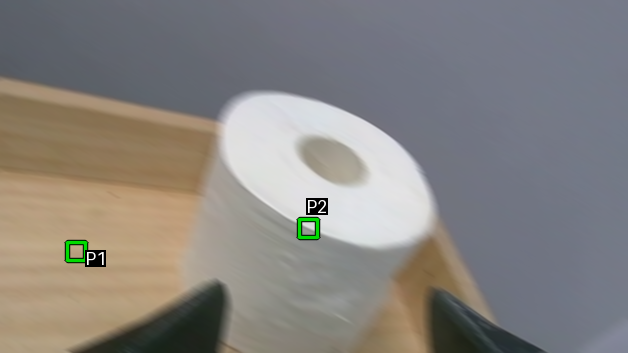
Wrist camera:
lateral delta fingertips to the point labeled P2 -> 0.3 inches left
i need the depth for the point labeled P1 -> 9.7 inches
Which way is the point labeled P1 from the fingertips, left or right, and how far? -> 5.5 inches left
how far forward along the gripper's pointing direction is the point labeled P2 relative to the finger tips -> 1.6 inches
